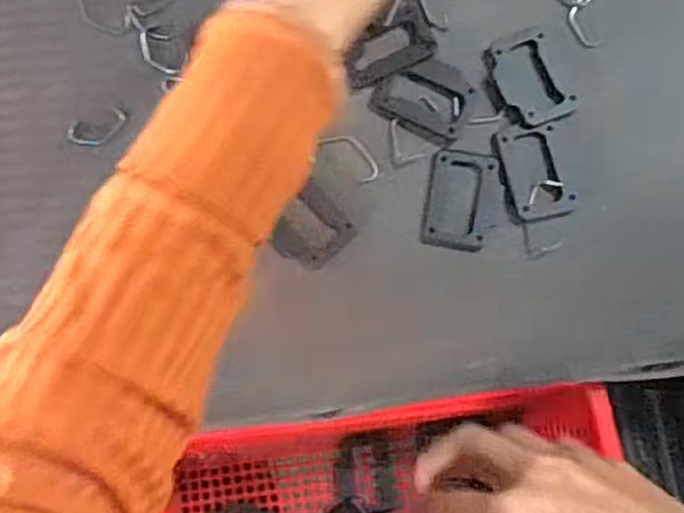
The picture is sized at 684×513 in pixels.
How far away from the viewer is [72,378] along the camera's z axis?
0.24 m

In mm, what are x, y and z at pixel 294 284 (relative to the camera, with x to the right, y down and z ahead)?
(-25, 14, 369)

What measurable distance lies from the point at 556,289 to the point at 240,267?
183 mm

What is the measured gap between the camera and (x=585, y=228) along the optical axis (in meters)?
0.38

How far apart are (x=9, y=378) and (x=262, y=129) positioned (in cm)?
13.2

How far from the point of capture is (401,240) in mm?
377

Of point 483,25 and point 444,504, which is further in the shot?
point 483,25

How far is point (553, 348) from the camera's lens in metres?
0.38

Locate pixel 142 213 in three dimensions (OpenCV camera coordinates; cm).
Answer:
(-7.5, -1.6, 26.0)

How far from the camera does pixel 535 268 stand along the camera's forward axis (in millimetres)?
377

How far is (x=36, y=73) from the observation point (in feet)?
1.28

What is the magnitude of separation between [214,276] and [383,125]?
0.15 meters

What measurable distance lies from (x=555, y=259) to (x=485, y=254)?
0.04 meters

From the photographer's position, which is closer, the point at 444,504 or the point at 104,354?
the point at 104,354

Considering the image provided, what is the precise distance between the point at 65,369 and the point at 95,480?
43 millimetres

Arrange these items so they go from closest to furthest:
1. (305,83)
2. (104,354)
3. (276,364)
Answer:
(104,354) < (305,83) < (276,364)

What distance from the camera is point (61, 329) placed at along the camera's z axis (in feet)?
0.82

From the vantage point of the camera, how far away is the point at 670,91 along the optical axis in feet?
1.29

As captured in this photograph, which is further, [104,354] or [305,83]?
[305,83]

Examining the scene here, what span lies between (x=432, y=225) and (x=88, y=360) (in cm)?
19.7

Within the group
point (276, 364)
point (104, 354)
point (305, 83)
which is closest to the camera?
point (104, 354)

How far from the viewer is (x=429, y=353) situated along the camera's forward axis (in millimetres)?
369

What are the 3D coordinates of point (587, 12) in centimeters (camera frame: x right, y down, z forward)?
(13.5, -13.5, 39.7)
